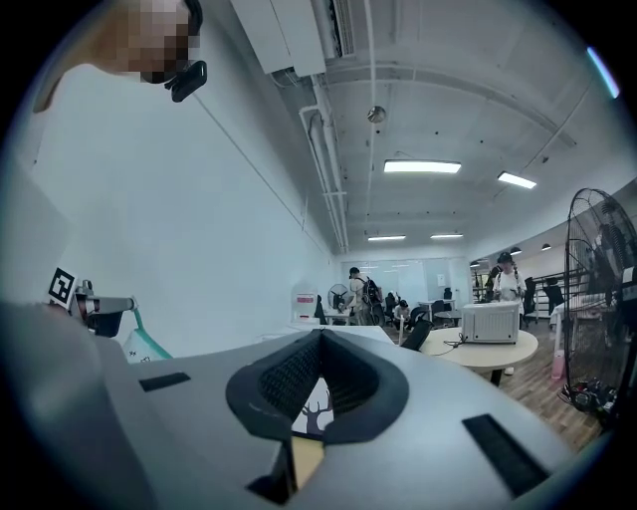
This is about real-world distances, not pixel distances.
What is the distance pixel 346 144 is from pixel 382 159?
0.860 meters

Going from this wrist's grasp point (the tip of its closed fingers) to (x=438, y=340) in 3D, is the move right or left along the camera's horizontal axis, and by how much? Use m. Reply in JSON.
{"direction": "right", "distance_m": 1.001}

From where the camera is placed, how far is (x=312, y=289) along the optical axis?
183.5 centimetres

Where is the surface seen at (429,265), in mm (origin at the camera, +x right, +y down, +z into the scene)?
(3945, 356, 4775)

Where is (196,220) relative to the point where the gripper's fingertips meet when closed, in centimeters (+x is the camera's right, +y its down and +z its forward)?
(-64.0, -23.6, 53.6)

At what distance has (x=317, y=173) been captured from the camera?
2988mm

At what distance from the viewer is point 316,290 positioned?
1.869m

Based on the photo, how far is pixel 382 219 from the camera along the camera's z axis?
508.0 cm

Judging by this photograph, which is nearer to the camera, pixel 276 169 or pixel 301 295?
pixel 276 169

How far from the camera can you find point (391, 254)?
509.7 centimetres

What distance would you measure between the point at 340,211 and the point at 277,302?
2218 mm

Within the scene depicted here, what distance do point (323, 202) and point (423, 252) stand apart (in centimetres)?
395.7

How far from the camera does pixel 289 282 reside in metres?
1.792

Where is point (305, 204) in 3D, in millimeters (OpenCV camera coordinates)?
(-273, -879, 2509)

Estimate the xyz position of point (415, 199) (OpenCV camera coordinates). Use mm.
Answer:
(2819, -1668, 3904)

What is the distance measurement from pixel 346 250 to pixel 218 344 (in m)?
4.887

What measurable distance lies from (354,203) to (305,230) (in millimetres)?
2555

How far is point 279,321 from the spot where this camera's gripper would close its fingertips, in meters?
1.561

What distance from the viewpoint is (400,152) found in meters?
2.439

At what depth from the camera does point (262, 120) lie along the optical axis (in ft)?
3.798

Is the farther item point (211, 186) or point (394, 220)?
point (394, 220)

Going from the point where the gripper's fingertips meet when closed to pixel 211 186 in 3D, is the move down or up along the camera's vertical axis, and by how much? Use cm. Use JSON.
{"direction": "up", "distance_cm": 45.7}

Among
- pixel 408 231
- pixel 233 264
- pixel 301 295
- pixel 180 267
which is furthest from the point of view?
pixel 408 231

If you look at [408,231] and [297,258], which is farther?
[408,231]

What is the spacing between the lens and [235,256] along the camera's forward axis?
940mm

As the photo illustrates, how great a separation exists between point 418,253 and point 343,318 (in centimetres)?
396.0

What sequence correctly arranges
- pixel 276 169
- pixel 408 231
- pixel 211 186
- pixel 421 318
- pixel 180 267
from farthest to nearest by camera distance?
pixel 408 231, pixel 276 169, pixel 421 318, pixel 211 186, pixel 180 267
